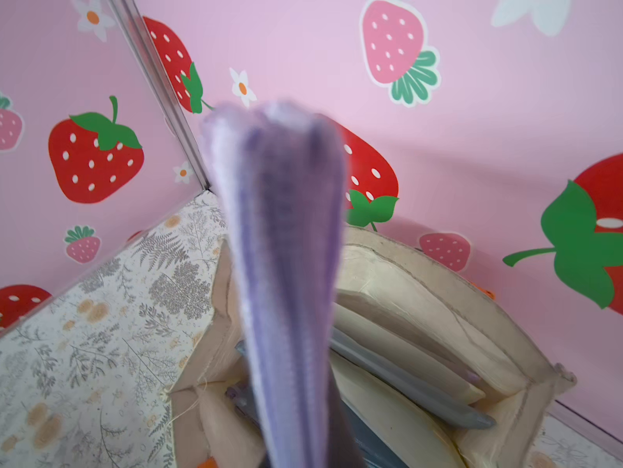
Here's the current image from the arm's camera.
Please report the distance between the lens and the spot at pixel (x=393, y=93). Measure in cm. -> 27.7 cm
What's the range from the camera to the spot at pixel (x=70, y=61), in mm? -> 473 mm
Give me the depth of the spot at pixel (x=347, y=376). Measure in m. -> 0.258 m
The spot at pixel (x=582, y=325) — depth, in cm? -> 28.8 cm
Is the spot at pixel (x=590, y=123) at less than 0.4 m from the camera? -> yes
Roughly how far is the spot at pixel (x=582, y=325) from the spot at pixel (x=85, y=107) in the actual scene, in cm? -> 84.9 cm
